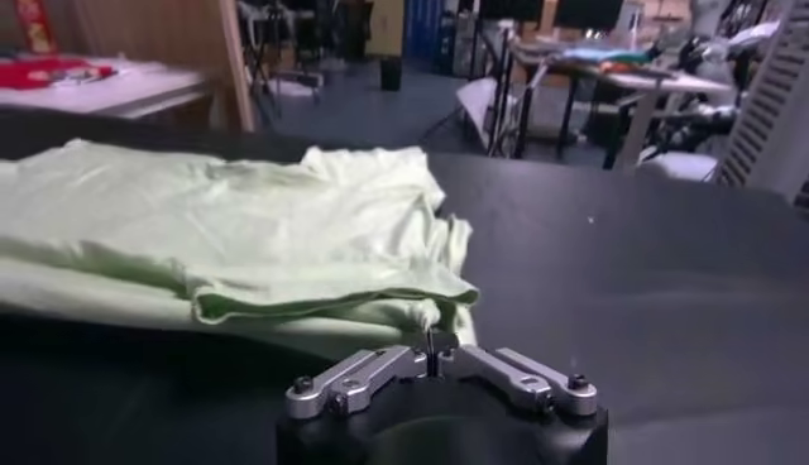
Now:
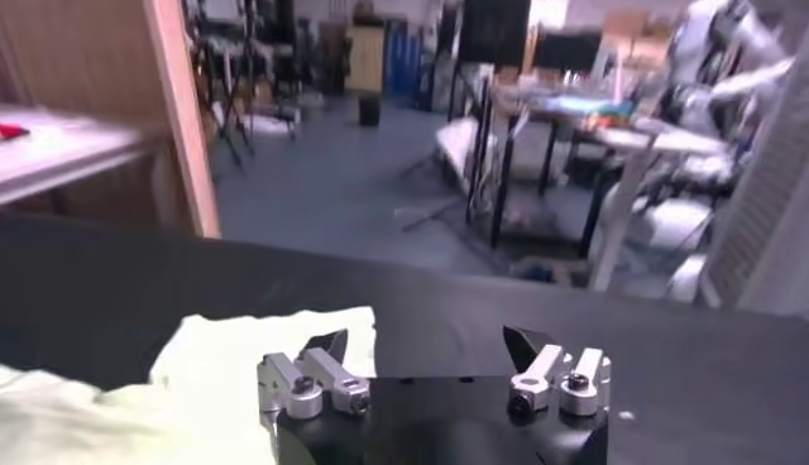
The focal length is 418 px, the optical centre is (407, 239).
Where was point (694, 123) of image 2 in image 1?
[710, 73]
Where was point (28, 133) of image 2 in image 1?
[117, 73]
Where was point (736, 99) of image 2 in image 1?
[754, 48]
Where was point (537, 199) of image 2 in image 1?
[556, 156]
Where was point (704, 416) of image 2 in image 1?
[645, 223]
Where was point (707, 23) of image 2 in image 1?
out of view
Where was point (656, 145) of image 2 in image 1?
[664, 84]
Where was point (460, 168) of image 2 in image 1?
[480, 123]
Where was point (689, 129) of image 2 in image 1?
[704, 78]
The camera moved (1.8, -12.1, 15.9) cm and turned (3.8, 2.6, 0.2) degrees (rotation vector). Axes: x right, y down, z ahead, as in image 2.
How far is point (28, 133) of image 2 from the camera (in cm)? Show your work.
Match in image 1: (117, 73)
Lens distortion: small
Corrected for the turn = (117, 73) rotated by (-3.8, -2.6, -0.2) degrees = (95, 100)
Parallax in x = 95 - 28 = 67 px
Pixels from centre = 95 - 407 = -312 px
Depth = (focal length * move right - pixels from centre * move ahead) / parallax = (418 * 1.8 - (-312) * 15.9) / 67 = (752.4 - (-4960.8)) / 67 = 5713.2 / 67 = 85.3 cm
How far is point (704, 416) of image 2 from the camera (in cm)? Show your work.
Match in image 1: (645, 223)
Lens distortion: small
Corrected for the turn = (645, 223) rotated by (-3.8, -2.6, -0.2) degrees = (620, 250)
Parallax in y = 250 - 416 = -166 px
Pixels from centre = 250 - 239 = 11 px
Depth = (focal length * move down - pixels from centre * move ahead) / parallax = (418 * (-12.1) - 11 * 15.9) / (-166) = (-5057.8 - 174.9) / (-166) = -5232.7 / (-166) = 31.5 cm
